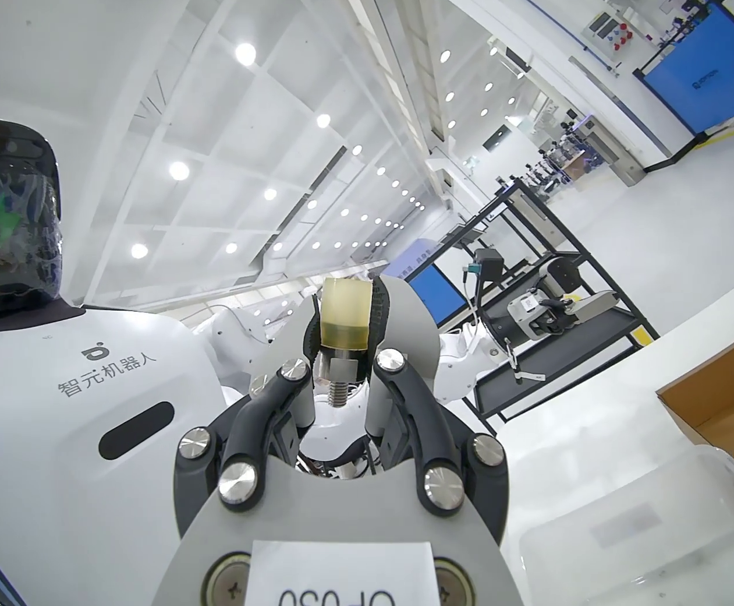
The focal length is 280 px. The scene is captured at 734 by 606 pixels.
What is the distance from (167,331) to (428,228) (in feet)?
19.497

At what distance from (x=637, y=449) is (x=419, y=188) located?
612.0cm

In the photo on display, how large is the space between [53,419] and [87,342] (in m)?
0.079

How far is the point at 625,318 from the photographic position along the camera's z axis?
1187 mm

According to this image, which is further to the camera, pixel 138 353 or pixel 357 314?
pixel 138 353

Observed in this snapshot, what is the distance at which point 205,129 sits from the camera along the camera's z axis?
2.729 meters

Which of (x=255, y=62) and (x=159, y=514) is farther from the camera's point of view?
(x=255, y=62)

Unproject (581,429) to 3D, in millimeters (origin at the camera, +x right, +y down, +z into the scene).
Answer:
(344, 206, 451)

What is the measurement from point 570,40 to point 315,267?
5338 mm

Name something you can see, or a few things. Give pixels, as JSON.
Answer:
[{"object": "metal threaded stud", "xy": [336, 393]}]

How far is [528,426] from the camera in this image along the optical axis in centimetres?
54.6

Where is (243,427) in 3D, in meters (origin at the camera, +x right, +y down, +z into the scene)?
(-0.032, 0.032, 0.069)

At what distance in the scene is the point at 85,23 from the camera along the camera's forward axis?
1.403m

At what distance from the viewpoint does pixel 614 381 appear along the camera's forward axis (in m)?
0.478

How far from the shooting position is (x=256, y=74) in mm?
2662

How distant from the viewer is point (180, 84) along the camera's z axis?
86.77 inches

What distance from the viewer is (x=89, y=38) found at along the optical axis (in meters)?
1.474
